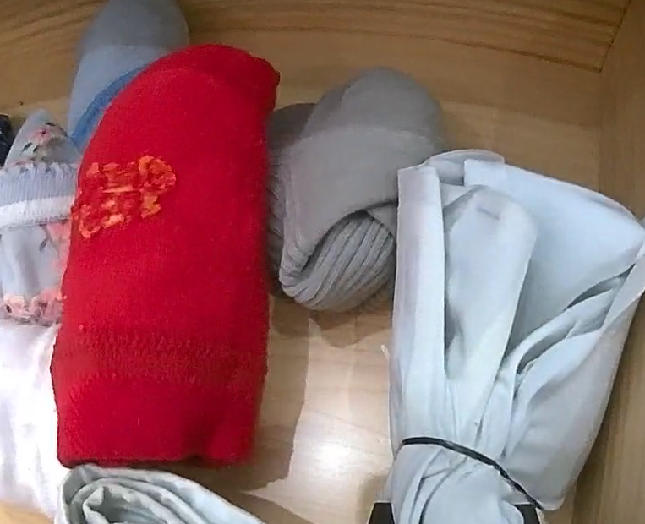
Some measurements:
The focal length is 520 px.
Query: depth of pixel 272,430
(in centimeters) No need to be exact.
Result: Roughly 16 centimeters
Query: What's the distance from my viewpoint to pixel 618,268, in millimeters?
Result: Roughly 111 millimeters
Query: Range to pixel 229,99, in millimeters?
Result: Roughly 152 millimeters
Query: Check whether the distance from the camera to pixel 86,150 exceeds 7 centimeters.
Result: Yes
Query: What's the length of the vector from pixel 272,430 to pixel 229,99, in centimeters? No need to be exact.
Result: Roughly 10 centimeters
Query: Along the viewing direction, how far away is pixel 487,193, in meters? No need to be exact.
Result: Roughly 0.12 meters
